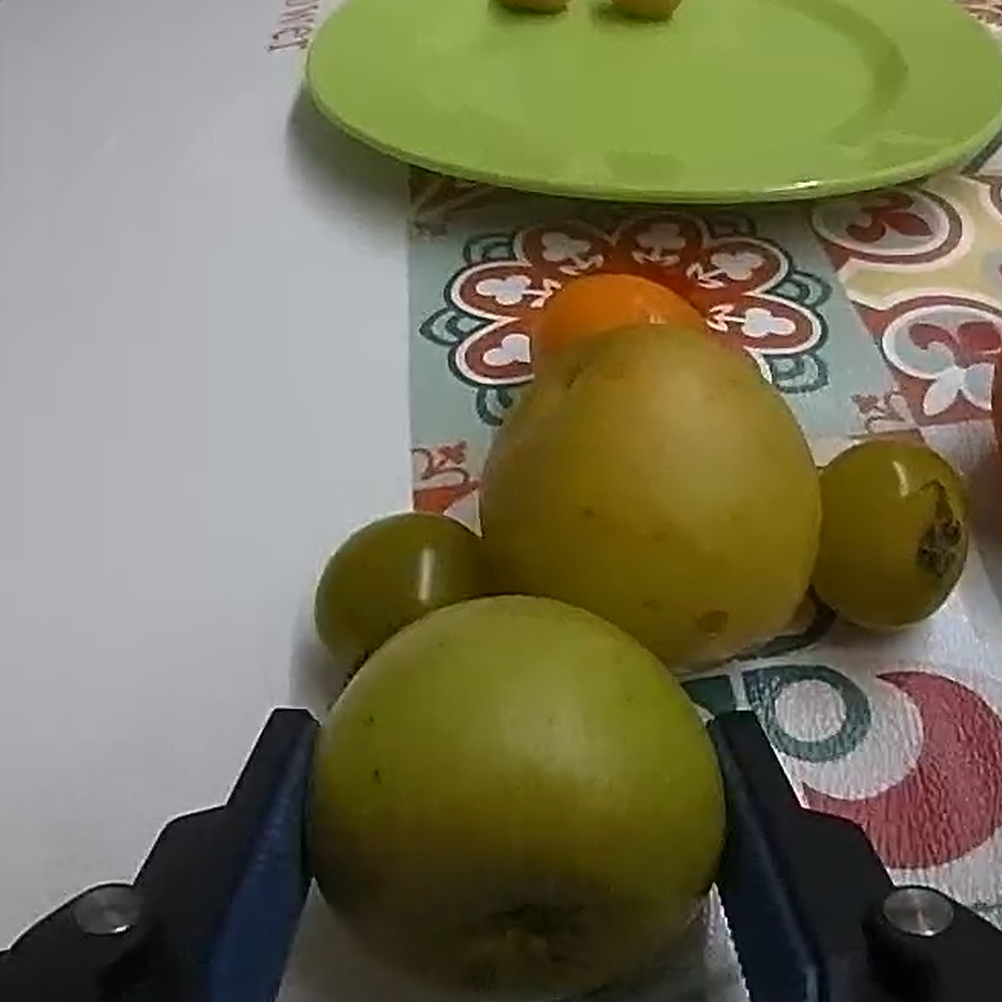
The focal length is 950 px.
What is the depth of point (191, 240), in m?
0.241
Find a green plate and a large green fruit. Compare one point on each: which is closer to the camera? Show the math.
Green plate: pixel (807, 69), depth ≈ 26.8 cm
Large green fruit: pixel (517, 810), depth ≈ 8.8 cm
Comparison: 8.8 < 26.8
Closer: large green fruit
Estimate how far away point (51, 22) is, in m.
0.410
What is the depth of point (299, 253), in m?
0.231
